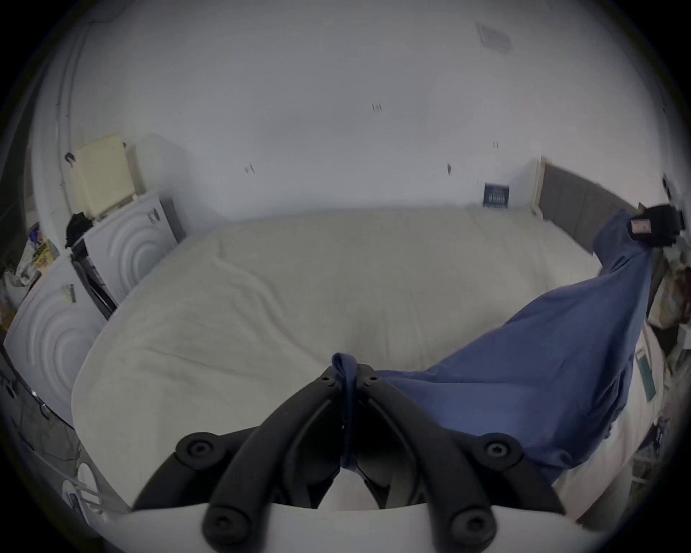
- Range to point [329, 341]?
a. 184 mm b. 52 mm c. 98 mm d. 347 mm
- d.
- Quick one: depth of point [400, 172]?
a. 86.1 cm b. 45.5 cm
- a.
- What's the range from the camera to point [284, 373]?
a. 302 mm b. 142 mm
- a.
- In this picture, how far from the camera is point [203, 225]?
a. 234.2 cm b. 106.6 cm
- b.
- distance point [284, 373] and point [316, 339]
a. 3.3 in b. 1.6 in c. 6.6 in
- a.
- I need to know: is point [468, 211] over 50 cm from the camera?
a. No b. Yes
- b.
